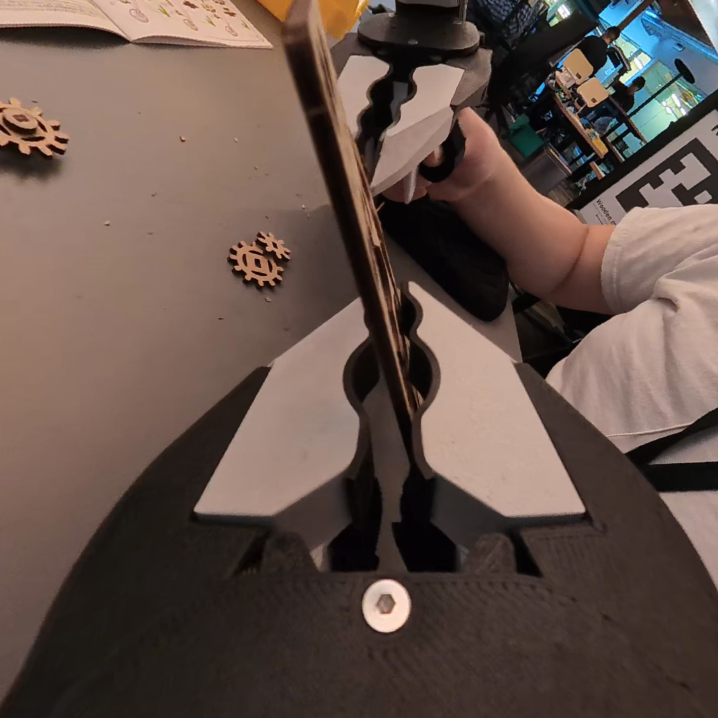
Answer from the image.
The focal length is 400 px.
<question>How far into the scene is the sheet @ (334,135), counting from the camera?
A) 5.6 cm B) 3.0 cm</question>
<answer>A</answer>
<question>How far into the scene is the point at (685,544), counting from the camera?
A) 3.5 cm B) 5.8 cm</question>
<answer>B</answer>
<question>How far into the scene is the large gear @ (16,125), counting from the camera?
A) 33.2 cm B) 23.1 cm C) 16.1 cm D) 11.2 cm</question>
<answer>C</answer>
<question>How far into the scene is the point at (311,123), counting from the camera?
A) 7.7 cm B) 5.5 cm</question>
<answer>B</answer>
<question>How far into the scene is the point at (6,525), counting from the camera?
A) 12.3 cm B) 46.9 cm C) 24.0 cm D) 91.7 cm</question>
<answer>A</answer>
<question>How far into the scene is the point at (653,378), counting from the camera?
A) 16.3 cm B) 29.0 cm</question>
<answer>B</answer>
<question>Which is the more faraway one, the point at (682,376) or the point at (702,235)?
A) the point at (682,376) B) the point at (702,235)</question>
<answer>B</answer>
